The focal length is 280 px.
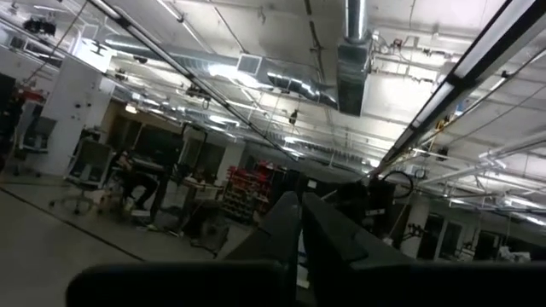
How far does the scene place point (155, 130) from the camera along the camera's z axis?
15.465 feet

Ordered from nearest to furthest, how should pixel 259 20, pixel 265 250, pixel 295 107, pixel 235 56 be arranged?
pixel 265 250 < pixel 259 20 < pixel 235 56 < pixel 295 107

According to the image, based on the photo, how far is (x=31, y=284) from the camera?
6.614ft

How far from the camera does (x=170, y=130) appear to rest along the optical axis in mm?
4788

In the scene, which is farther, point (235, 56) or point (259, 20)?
point (235, 56)

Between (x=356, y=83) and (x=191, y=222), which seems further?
(x=191, y=222)

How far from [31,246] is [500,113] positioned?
4.946m

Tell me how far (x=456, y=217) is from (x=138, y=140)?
542.8cm

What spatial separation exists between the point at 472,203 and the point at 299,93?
3.429 meters

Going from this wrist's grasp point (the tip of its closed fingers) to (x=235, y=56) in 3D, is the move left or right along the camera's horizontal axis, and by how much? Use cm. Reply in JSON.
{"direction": "left", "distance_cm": 54.9}

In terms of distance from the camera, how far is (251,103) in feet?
16.279

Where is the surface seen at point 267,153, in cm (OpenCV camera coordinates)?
(-14.0, -3.9, 492.7)

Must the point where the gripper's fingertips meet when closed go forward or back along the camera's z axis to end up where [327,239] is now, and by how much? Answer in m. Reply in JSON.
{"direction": "back", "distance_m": 0.040}

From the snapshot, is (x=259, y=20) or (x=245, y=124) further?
(x=245, y=124)

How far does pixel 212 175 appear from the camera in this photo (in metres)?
4.850

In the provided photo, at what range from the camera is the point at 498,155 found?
3.637m

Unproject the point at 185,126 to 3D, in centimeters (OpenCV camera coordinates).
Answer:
(-162.8, -53.4, 500.6)

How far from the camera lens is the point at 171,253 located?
3.308m

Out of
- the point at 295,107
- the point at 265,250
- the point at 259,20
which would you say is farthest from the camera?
the point at 295,107

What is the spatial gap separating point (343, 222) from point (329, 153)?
4.894m

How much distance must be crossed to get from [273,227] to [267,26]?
10.434 ft

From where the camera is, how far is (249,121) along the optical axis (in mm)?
4973

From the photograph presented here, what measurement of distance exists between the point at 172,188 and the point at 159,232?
32.04 inches

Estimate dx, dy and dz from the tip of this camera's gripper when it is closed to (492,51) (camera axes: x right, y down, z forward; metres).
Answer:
(1.178, -0.591, 1.384)

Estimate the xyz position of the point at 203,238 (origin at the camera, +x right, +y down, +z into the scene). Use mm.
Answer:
(-1008, 1154, 3866)

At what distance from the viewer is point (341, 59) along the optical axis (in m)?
2.623

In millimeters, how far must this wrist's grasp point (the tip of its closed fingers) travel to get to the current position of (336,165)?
4845
